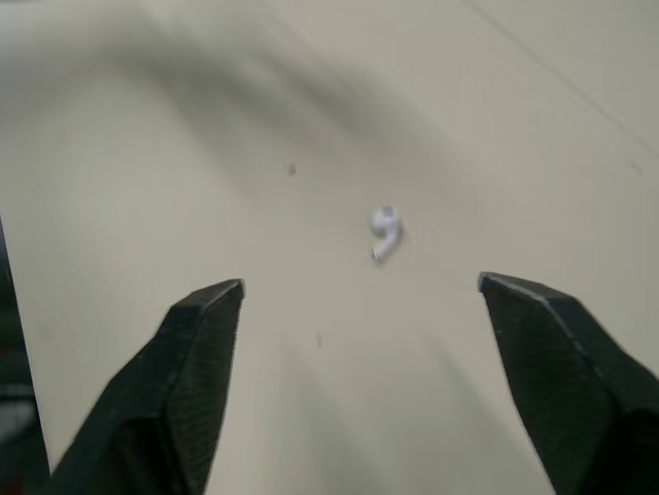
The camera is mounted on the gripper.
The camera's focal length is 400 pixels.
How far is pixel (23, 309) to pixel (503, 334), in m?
0.232 metres.
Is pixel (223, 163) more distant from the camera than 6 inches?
Yes.
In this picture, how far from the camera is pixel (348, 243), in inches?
9.0 inches.
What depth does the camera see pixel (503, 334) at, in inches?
3.6 inches.
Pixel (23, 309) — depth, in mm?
209 millimetres.
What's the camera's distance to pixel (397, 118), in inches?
11.1 inches.
